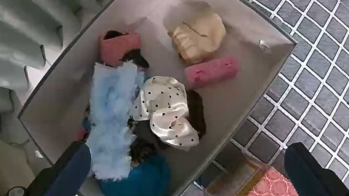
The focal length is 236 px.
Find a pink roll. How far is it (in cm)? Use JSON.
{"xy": [211, 73], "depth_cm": 28.8}
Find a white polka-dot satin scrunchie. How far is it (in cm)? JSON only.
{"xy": [165, 109], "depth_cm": 22.4}
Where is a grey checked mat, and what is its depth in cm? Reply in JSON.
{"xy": [337, 6], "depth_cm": 34.5}
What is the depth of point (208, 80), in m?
0.295
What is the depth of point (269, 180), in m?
0.162
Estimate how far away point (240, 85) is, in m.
0.322
